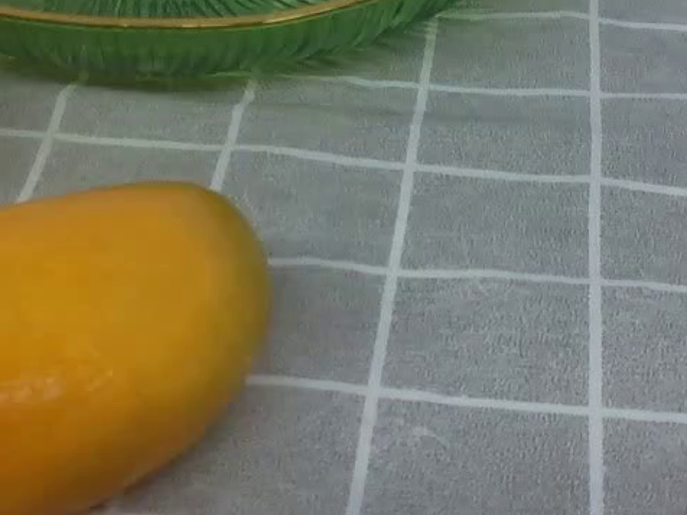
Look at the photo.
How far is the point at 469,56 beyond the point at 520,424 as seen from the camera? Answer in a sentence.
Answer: The point at 469,56 is farther by 10.0cm.
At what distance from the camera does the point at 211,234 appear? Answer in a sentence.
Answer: The depth is 25.9cm.
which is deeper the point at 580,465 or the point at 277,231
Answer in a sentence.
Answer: I'd go with the point at 277,231.
